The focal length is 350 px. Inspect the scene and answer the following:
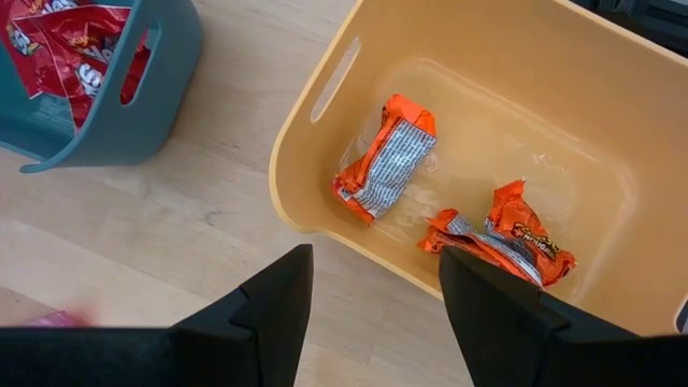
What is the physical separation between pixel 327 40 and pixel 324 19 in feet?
0.048

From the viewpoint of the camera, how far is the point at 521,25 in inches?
6.49

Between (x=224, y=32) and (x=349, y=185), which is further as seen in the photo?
(x=224, y=32)

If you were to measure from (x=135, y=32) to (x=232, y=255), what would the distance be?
13.8 cm

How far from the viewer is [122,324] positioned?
0.237 meters

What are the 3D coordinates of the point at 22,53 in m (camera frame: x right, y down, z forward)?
(-0.226, -0.099, 0.240)

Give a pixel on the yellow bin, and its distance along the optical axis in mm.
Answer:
[355,65], 182 mm

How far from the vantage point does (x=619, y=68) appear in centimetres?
15.8

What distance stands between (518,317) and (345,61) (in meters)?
0.169

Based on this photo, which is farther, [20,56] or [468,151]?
[20,56]

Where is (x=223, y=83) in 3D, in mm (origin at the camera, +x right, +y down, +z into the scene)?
(-85, -78, 239)

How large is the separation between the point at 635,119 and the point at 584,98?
0.088 ft

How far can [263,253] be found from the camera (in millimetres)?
231

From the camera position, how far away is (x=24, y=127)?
9.36 inches

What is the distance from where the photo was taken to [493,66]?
20.2 centimetres

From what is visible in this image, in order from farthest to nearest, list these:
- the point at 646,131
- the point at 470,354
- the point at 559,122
1. the point at 559,122
2. the point at 646,131
3. the point at 470,354

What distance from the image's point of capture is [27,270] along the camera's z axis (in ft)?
0.799

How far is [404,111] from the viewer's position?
209 mm
